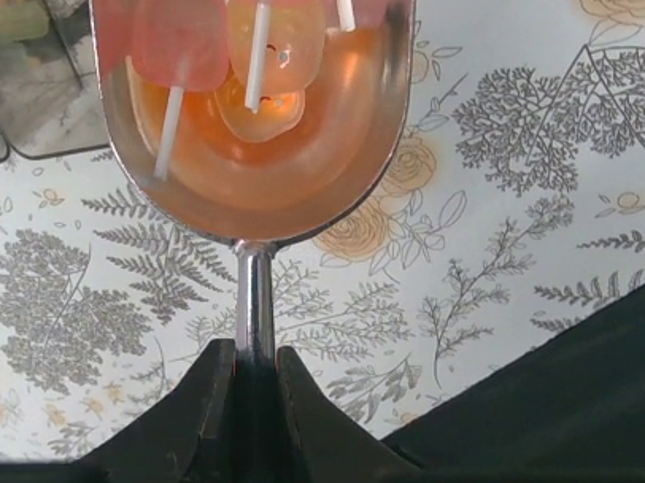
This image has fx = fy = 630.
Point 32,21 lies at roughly 25 centimeters from the camera.
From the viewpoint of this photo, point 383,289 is 32 centimeters away.
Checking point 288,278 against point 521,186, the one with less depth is point 521,186.
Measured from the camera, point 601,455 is 35 centimeters away.
